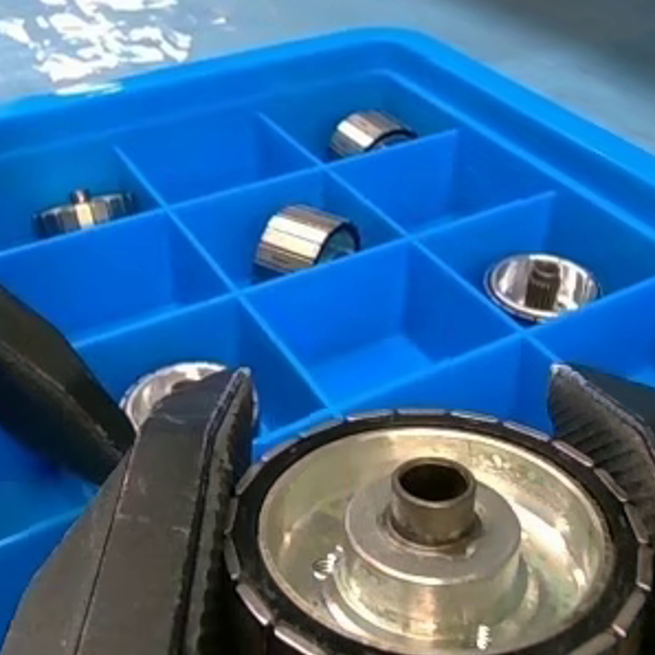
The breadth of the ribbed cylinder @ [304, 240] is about 2.7 centimetres.
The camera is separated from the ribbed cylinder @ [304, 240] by 24.7 centimetres.
